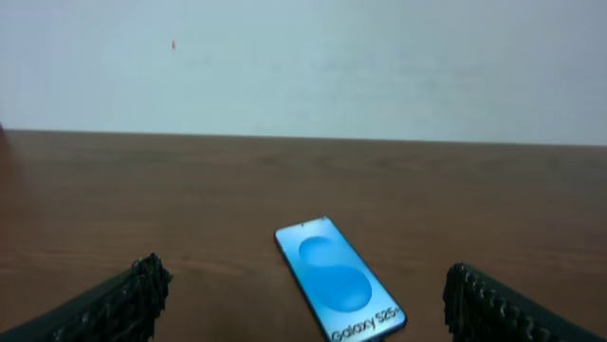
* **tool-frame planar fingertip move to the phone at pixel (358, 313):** Right: 47mm, then down: 157mm
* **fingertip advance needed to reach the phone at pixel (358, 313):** 115mm
